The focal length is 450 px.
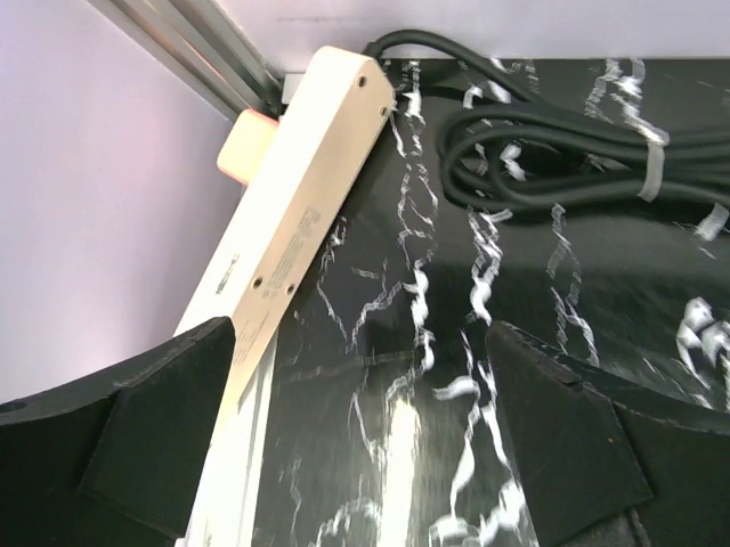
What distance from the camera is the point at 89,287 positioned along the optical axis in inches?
7.73

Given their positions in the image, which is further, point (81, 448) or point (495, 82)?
point (495, 82)

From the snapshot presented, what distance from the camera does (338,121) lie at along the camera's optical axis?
0.221 metres

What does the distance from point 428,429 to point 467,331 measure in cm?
5.7

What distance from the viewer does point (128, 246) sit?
21.5cm

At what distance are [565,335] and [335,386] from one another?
12.8 cm

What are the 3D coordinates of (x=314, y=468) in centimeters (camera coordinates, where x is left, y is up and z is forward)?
(3.0, -11.0, 25.4)

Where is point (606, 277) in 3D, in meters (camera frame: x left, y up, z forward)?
(-0.124, 0.000, 0.229)

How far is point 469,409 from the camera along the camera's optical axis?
23.8 centimetres

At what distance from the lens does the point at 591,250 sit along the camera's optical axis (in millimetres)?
232

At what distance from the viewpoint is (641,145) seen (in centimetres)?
19.7

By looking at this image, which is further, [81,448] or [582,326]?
[582,326]

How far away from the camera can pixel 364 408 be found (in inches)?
9.87

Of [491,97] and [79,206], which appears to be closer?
[79,206]

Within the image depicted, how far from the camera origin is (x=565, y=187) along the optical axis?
0.714 ft

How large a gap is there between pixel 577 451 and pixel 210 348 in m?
0.097

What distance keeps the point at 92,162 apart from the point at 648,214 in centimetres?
26.7
